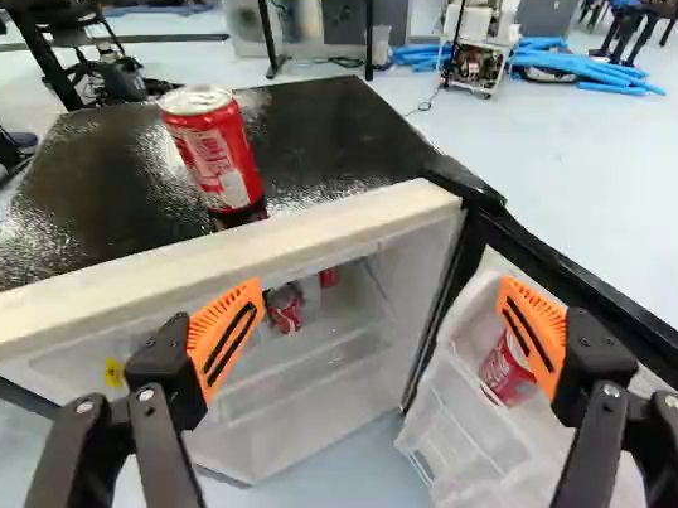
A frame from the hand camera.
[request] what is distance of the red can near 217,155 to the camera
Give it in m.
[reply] 0.250 m from the camera.
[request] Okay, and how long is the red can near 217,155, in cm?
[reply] 11.1 cm.
